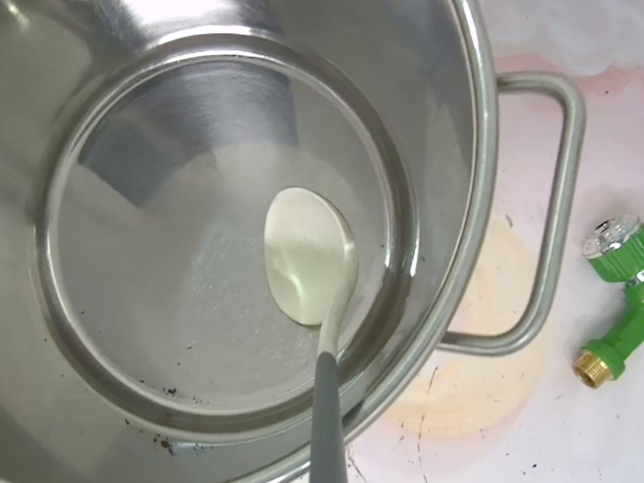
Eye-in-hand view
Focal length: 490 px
Prompt: how far is the surface at (142, 18) from the surface at (395, 438) in real life
Report lengths in inches. Just the number.
Response: 11.8

Prompt: What depth does the camera see the surface at (142, 18) at, in inches? Just the number.
Response: 12.8

Prompt: How far away does the surface at (284, 66) sit from the point where this was shot, in inches? Just the number.
Response: 14.1

